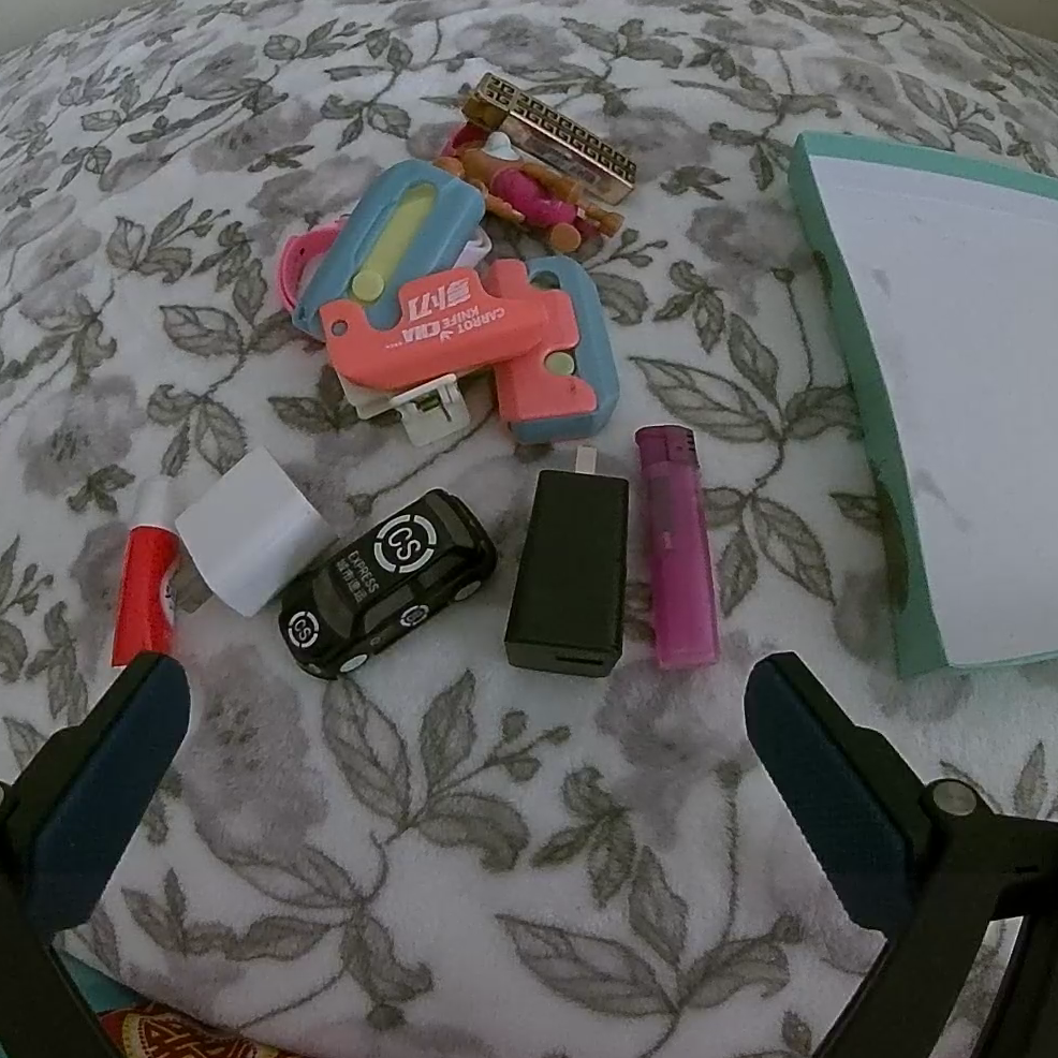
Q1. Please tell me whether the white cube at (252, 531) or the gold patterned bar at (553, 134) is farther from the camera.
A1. The farther one is the gold patterned bar.

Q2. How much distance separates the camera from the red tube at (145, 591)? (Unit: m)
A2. 0.202 m from the camera.

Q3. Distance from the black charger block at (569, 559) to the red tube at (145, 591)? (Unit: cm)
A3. Approximately 13.9 cm.

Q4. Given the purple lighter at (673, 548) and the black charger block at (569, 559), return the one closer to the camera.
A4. The black charger block is closer.

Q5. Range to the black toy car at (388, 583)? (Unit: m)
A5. Around 0.188 m.

